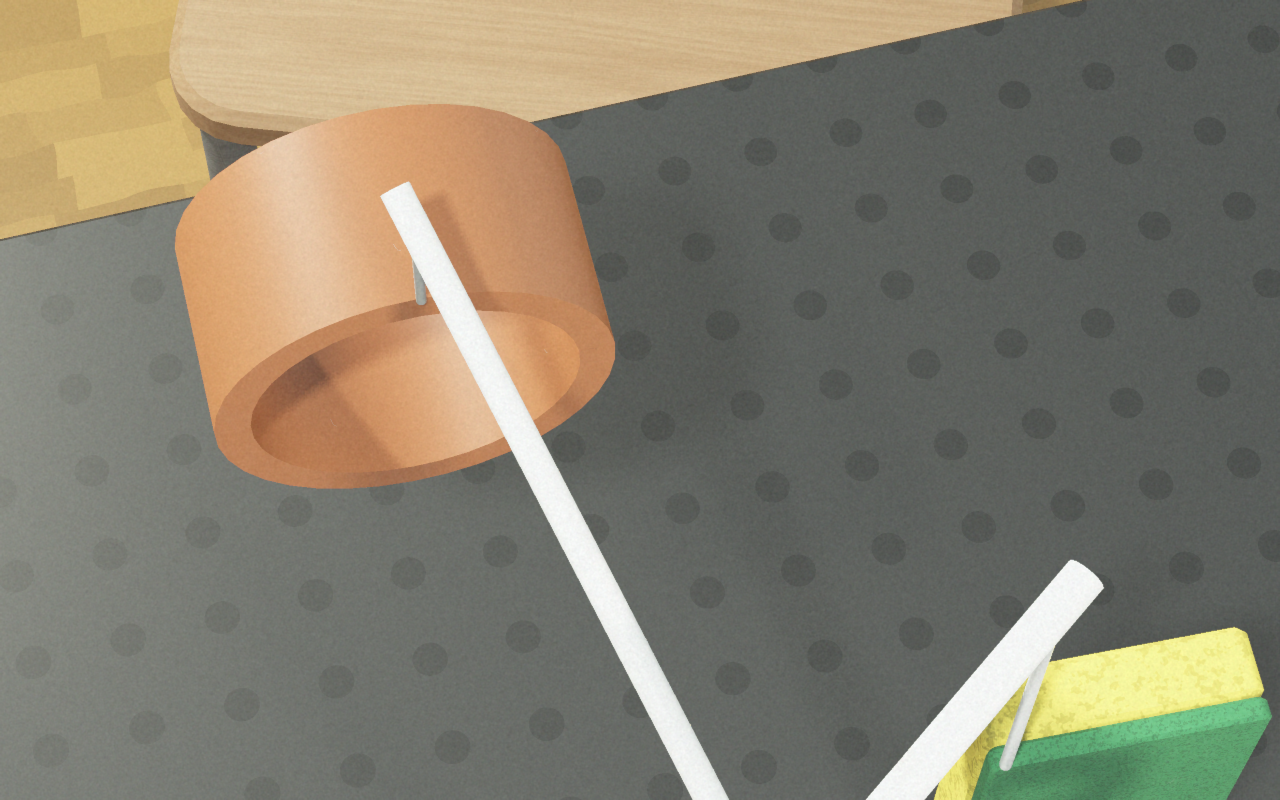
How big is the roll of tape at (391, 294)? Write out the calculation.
Physical span ≈ 9.1 cm
Edge pixels: (194, 340), (588, 249)
Apparent span = √((588 − 194)² + (340 − 249)²) = 404 px
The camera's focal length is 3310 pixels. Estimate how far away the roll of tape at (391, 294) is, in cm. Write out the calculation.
Depth = focal length × physical span / apparent span = 3310 × 9.1 / 404 = 74.6 cm
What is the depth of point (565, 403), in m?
0.771
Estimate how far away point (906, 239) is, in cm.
114.4
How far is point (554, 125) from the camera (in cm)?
116.1
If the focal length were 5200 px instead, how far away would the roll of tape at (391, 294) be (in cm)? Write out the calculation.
Depth = focal length × physical span / apparent span = 5200 × 9.1 / 404 = 117.1 cm
